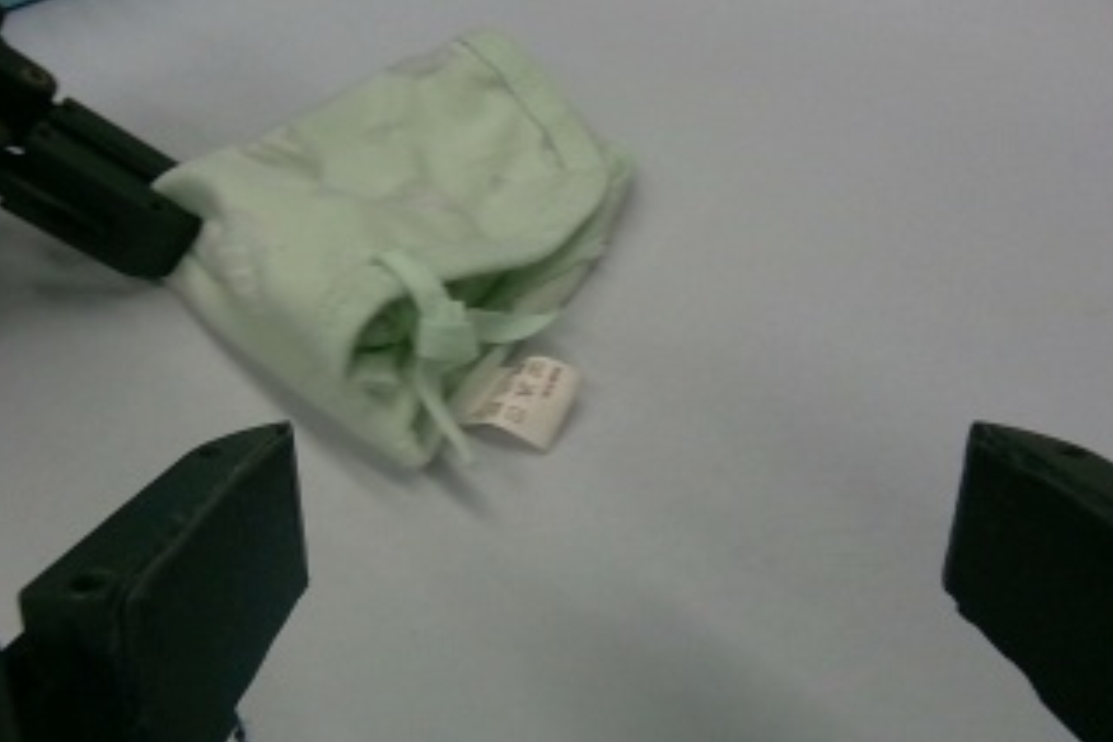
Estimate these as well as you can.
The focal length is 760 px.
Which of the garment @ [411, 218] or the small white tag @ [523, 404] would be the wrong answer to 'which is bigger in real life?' the small white tag
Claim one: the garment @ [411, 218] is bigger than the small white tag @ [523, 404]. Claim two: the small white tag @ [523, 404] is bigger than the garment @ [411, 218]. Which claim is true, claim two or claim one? claim one
